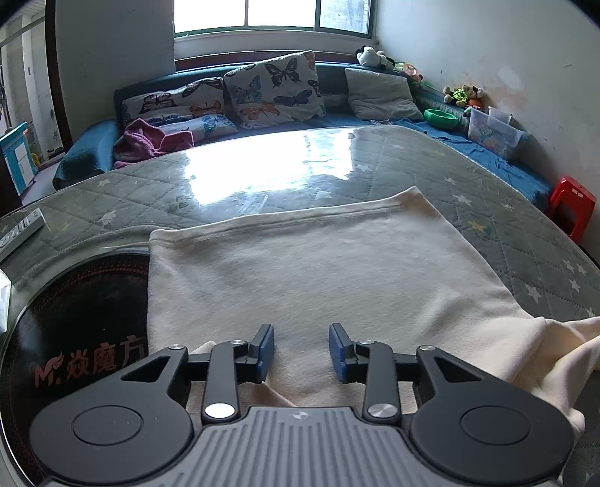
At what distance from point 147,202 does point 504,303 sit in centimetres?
38.3

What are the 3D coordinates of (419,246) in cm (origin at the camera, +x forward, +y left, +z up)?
(24.4, -10.7, 1.7)

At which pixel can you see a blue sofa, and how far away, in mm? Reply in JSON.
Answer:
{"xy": [337, 120], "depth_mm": 1646}

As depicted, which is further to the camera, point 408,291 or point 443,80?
point 443,80

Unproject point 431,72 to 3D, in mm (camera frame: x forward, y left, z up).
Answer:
(1892, -1166, 1741)

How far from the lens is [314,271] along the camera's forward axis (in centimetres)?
21.7

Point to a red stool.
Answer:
[572, 206]

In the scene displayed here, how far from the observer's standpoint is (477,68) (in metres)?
1.482

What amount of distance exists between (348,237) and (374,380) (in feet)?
0.584

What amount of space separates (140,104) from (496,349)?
1.759m

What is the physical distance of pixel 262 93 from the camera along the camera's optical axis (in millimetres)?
1462

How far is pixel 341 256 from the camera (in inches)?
9.07

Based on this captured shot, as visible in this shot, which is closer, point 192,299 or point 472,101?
point 192,299

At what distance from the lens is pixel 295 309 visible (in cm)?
19.1

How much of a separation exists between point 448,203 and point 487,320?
0.183m

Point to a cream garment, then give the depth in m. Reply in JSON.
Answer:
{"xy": [318, 269], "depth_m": 0.218}

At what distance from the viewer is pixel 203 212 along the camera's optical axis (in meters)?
0.275

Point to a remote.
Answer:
(21, 230)

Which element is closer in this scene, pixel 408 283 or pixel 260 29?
pixel 408 283

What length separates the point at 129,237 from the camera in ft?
0.803

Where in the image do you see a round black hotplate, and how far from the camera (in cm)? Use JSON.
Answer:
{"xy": [83, 307], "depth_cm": 18.2}

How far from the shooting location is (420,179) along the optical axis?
356mm
